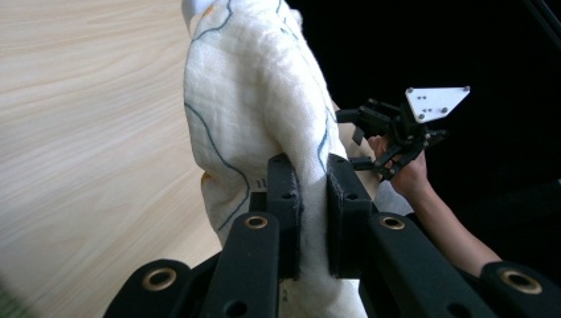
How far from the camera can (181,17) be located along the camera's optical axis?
1.333 ft

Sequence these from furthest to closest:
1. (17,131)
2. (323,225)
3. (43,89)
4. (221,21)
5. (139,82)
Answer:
(139,82) → (43,89) → (17,131) → (221,21) → (323,225)

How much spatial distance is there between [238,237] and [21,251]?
0.722 feet

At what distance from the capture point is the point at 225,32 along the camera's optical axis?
0.356ft

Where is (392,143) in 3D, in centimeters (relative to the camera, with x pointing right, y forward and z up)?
(16.3, 41.9, 2.3)

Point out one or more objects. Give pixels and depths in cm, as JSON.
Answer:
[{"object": "white cloth", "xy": [256, 113], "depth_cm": 10.4}]

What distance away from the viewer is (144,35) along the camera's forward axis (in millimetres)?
351

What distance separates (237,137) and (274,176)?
0.084 ft

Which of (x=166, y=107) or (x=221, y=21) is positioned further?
(x=166, y=107)

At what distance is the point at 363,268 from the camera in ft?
0.26

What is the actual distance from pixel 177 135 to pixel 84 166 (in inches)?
3.77

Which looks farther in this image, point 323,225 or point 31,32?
point 31,32

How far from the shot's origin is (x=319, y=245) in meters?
0.09

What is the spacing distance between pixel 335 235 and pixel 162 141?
10.38 inches

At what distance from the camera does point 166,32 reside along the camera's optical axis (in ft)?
1.23

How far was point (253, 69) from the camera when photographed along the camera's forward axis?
101mm

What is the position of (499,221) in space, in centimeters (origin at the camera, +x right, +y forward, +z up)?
(65.5, 85.3, -18.8)

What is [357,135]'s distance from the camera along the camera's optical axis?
547 millimetres
